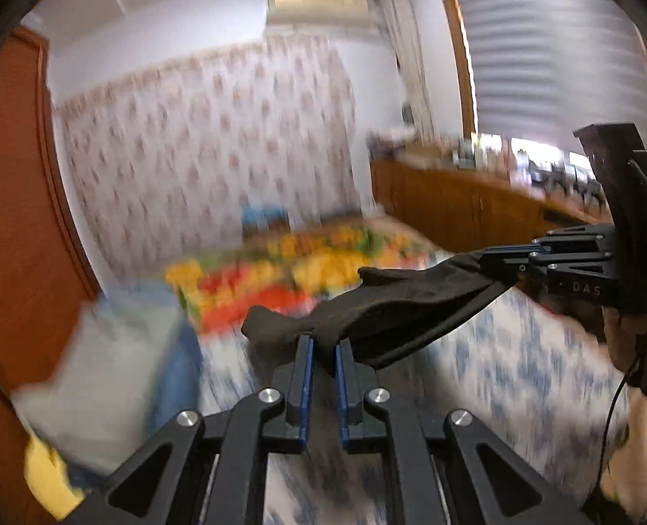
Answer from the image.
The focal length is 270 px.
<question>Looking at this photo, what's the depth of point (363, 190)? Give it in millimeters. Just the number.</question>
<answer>2293</answer>
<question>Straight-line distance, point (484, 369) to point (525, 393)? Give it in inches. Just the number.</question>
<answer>2.6</answer>
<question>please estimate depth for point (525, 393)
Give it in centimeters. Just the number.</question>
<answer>21.9</answer>
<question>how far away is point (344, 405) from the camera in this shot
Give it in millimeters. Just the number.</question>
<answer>74</answer>
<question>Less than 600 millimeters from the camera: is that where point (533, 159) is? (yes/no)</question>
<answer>no</answer>
